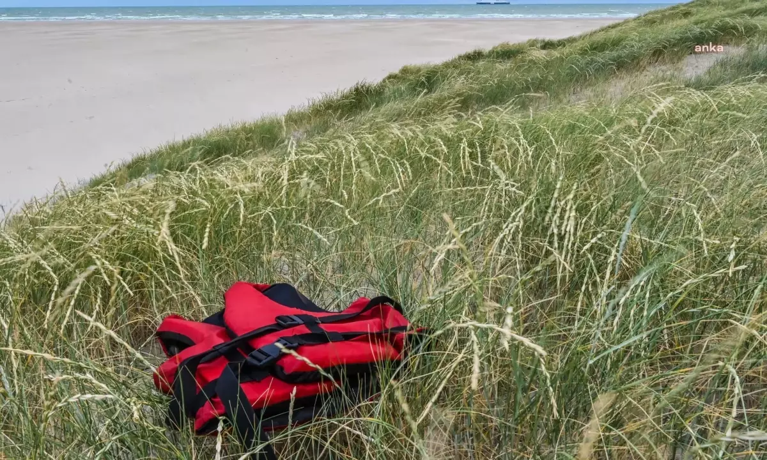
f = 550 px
Say whether the black webbing strap located at x=334, y=317 is located less than 2 meters from the camera that shot this. True or false?
Answer:
true
Say whether the plastic buckle located at x=268, y=353 is located less than 0.6 meters from the camera that shot this. True or false?
Answer:
false
Say whether the spot at x=749, y=253 is located less than 0.5 meters from the camera that shot this. True or false?
Answer:
false
Say whether the spot at x=255, y=366 is located less than 0.7 meters from the camera that shot this. True or false?
Answer:
false
Say whether the spot at x=326, y=266 is located less than 3 meters from the camera that shot this. True or false?
Answer:
true
Say whether the spot at x=743, y=264 is located less than 0.5 meters from the camera that shot this. True or false?
Answer:
false
I'm wondering how far the plastic buckle located at x=268, y=353 is from the black webbing strap located at x=334, y=317. I need it in m.
Answer:
0.176 meters
Report the point-to-point distance between the spot at x=749, y=253 and the spot at x=326, y=266. I need it in m.
Answer:
0.911 meters
